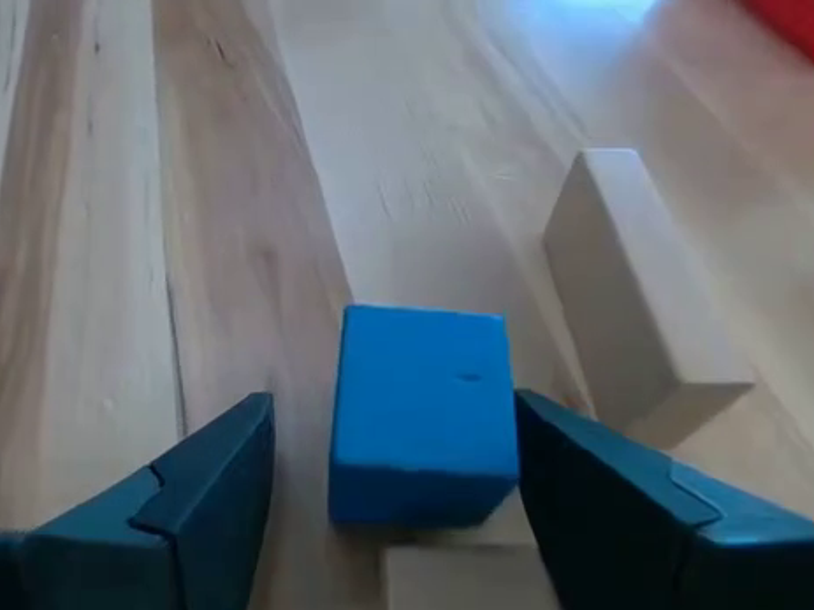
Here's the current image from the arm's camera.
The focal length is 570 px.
If the arm swaps the places of the pale wood bar at <642, 289> and the blue block at <419, 413>, which way does the blue block at <419, 413> travel in the image, left or right?
Right.
An arrow drawn on the photo from the blue block at <419, 413> to the pale wood bar at <642, 289> points which way horizontally, left or right?
Right.
If you scatter-plot the objects' pixel coordinates on matplotlib's default y-up axes without inverting them, which of the blue block at <419, 413> or the pale wood bar at <642, 289> is plotted higher?
The blue block.
